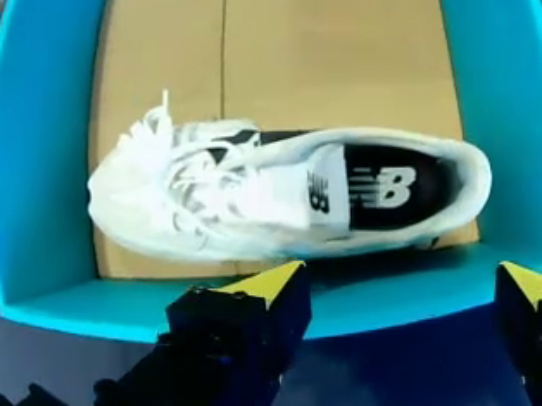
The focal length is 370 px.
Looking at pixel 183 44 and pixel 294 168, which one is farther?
pixel 183 44

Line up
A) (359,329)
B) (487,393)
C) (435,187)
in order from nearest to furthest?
1. (359,329)
2. (435,187)
3. (487,393)

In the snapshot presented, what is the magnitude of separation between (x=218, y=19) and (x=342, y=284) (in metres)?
0.251

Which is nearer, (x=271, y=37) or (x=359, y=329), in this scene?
(x=359, y=329)

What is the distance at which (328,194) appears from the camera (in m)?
0.198

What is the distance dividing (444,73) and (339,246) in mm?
200

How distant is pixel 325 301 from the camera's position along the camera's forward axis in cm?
19.5

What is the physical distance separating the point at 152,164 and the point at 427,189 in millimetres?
191

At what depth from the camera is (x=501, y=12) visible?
0.184m

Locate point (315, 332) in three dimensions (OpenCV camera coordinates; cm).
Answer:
(1.7, 6.1, 16.4)

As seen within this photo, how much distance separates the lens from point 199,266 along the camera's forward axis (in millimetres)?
309

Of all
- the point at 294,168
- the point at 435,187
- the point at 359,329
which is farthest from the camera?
the point at 435,187

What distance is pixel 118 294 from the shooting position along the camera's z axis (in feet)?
0.847

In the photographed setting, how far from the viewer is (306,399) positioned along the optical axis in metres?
0.304

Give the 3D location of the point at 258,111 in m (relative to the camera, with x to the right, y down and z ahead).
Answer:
(-0.013, -0.076, 0.304)

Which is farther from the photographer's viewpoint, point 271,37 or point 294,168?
point 271,37

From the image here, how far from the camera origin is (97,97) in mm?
324

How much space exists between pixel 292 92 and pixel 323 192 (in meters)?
0.133

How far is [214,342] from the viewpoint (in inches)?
3.23

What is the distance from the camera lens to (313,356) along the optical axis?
0.302 m

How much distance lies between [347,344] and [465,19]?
298 millimetres

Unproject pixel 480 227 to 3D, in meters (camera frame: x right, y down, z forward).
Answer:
(0.179, 0.027, 0.279)

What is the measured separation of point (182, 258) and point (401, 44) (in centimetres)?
25.6
